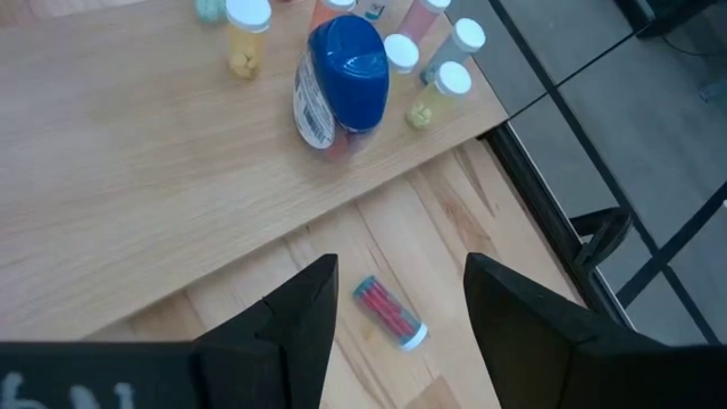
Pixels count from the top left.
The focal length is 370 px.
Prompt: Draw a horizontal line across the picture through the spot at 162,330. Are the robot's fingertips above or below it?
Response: The robot's fingertips appear above the spot at 162,330 in the picture.

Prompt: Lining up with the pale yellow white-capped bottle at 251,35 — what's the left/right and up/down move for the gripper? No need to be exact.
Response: Slide 8 cm left and 7 cm up.

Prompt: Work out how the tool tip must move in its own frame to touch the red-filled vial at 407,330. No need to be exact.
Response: Move the gripper 2 cm right, 14 cm down and 14 cm forward.

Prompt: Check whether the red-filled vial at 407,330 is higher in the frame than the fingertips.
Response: No.

